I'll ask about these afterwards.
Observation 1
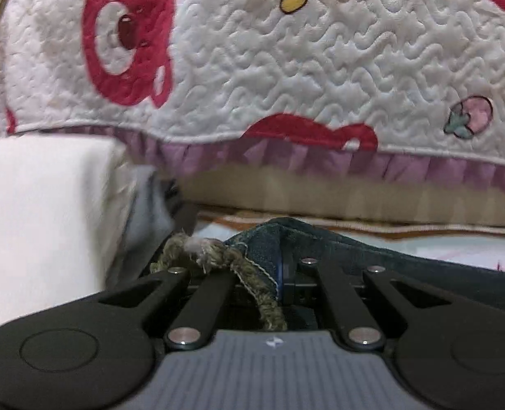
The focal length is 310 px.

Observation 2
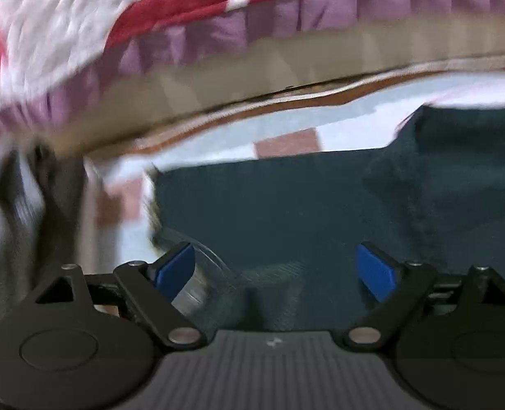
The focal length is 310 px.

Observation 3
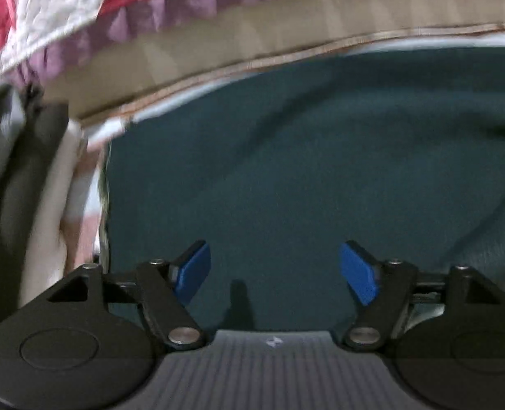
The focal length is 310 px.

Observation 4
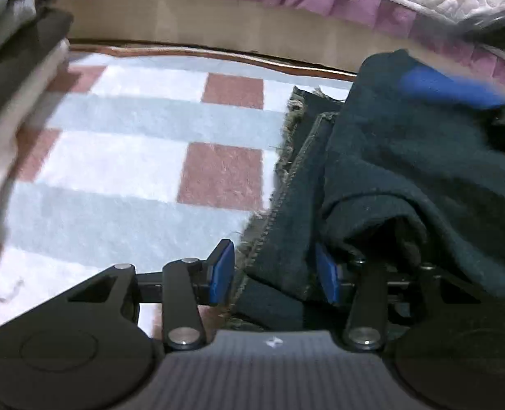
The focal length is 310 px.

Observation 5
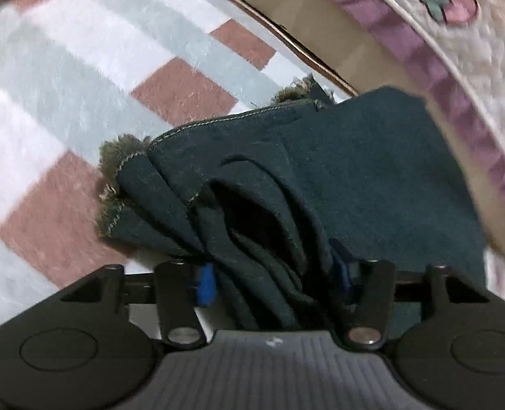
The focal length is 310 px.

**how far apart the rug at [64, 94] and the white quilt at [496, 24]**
49.0 cm

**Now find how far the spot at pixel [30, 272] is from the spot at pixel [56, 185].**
5.6 cm

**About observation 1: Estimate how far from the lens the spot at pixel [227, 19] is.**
33.4 cm

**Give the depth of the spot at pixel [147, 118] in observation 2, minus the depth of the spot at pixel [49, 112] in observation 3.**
10.5 cm

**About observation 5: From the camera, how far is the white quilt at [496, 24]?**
25.4 cm

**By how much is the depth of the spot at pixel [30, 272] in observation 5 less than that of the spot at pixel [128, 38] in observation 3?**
19.5 cm

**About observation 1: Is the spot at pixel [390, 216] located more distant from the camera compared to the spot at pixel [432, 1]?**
yep

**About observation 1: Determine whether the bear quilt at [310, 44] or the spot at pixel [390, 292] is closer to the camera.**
the spot at pixel [390, 292]

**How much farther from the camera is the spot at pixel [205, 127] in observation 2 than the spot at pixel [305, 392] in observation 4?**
29.4 cm

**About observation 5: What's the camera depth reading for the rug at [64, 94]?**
18.4 cm

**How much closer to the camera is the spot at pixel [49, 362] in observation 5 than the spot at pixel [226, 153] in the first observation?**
37.9 cm

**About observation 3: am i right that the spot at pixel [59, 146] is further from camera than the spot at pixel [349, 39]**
nope

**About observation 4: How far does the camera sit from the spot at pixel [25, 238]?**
19.9 cm

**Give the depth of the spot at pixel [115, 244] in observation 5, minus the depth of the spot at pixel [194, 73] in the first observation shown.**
-18.7 cm

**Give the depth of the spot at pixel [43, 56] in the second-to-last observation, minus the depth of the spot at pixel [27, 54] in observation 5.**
5.5 cm

